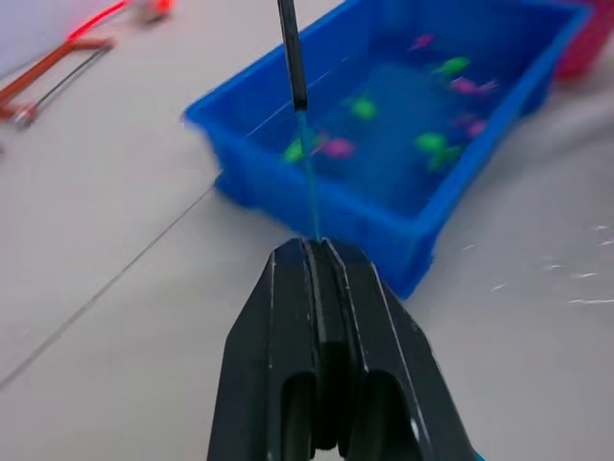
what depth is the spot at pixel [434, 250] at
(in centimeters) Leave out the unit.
26.3

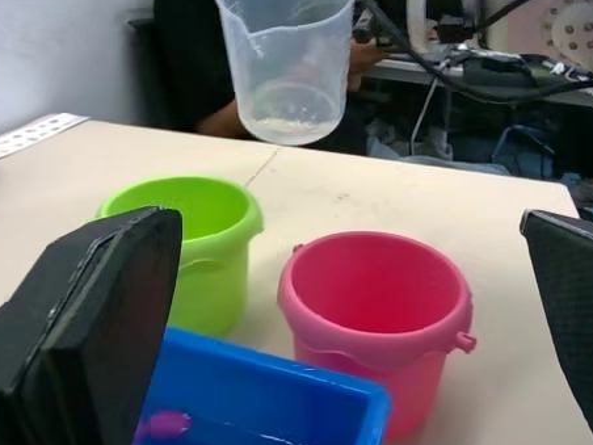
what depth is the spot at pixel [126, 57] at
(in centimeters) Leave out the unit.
103.8

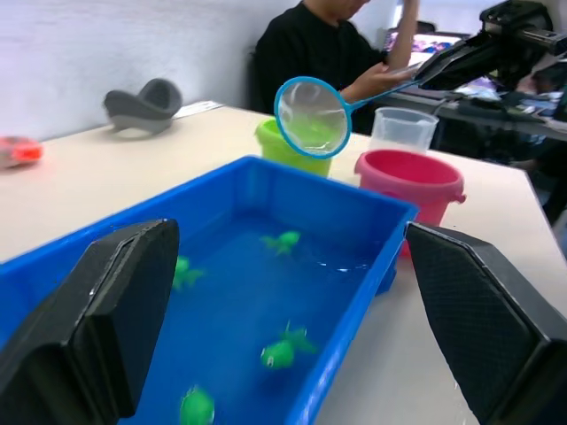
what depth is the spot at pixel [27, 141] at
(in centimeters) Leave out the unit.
53.5

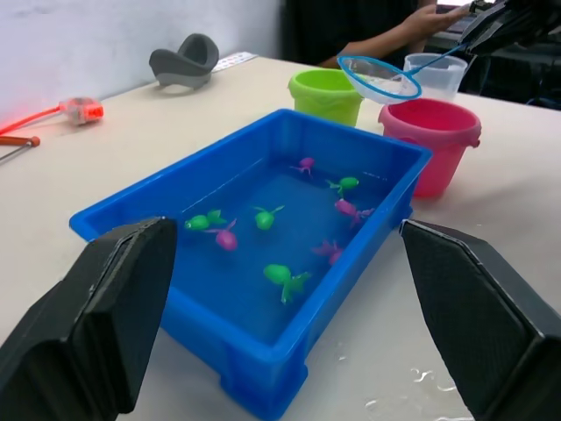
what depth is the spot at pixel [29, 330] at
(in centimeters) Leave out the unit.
5.6

